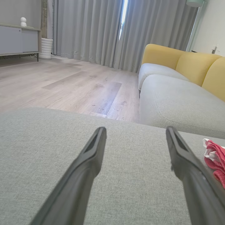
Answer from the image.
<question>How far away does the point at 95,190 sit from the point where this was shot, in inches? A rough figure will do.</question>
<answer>The point at 95,190 sits about 8 inches away.</answer>
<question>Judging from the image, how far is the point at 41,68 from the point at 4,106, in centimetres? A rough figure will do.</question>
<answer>Looks like 133 centimetres.</answer>
